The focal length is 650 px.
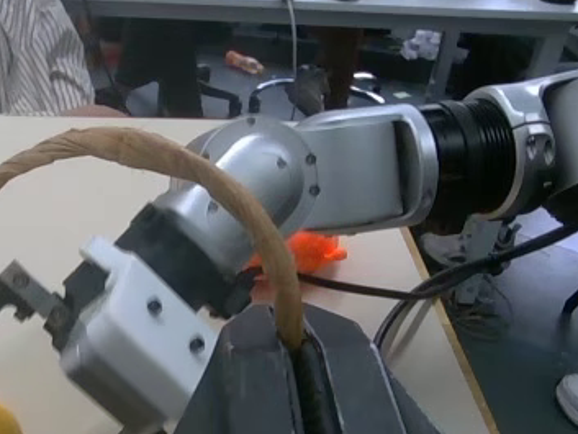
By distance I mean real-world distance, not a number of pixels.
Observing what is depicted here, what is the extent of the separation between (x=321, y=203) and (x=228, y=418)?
0.832ft

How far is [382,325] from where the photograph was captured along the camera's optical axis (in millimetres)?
436

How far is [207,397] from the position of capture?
7.1 centimetres

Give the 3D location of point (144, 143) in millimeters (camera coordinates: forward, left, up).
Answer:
(90, 20, 10)

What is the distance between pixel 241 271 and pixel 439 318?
8.69 inches

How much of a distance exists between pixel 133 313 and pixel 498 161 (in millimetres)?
209

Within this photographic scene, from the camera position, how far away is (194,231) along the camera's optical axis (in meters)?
0.26

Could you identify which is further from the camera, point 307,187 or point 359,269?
point 359,269

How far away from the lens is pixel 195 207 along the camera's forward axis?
0.26 meters

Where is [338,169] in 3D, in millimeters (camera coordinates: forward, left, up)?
(318, -23, 22)

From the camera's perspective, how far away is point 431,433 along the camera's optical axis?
67 mm

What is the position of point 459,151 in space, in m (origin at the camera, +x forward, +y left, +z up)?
(0.330, -0.081, 0.031)

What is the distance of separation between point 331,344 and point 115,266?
155mm

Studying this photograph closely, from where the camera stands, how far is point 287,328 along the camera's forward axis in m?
0.08

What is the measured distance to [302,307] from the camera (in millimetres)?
82

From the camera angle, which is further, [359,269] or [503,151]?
[359,269]

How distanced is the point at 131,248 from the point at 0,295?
0.05 metres

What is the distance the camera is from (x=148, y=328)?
0.666 ft

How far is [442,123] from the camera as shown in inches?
13.17
